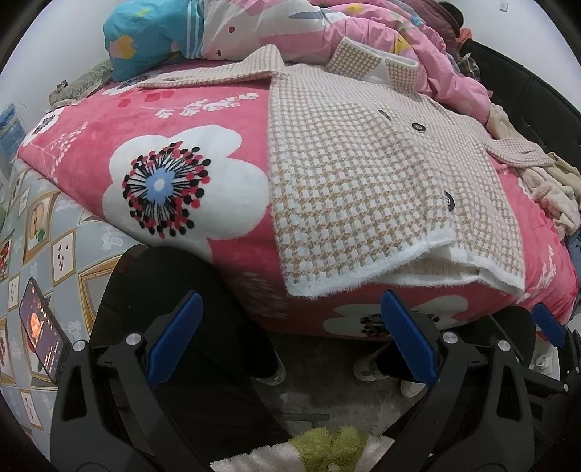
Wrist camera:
The point at (374, 204) has a depth from the camera of 221 mm.
The distance between the lens and the point at (447, 108) is 521 mm.
Seen from the camera, the point at (149, 142) lies at a depth of 263 mm.
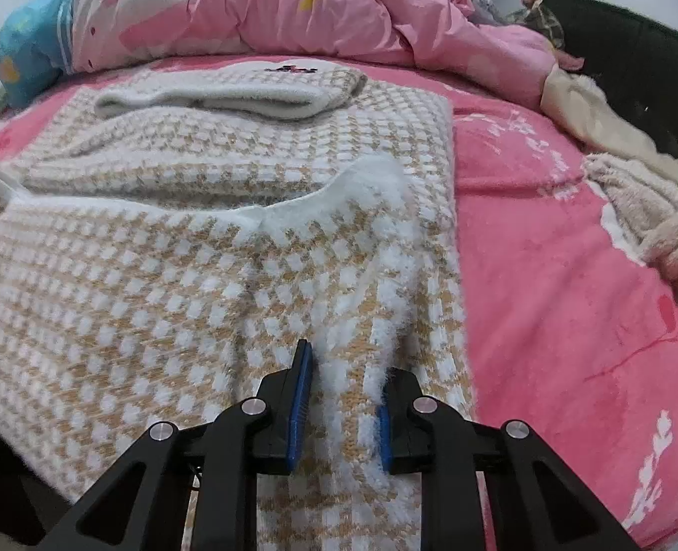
The point at (98, 388) has a depth from the camera of 95 mm.
The distance between the lens and the point at (259, 325) is 126 mm.
Seen from the camera, the point at (88, 319) lies at a depth of 105 mm.
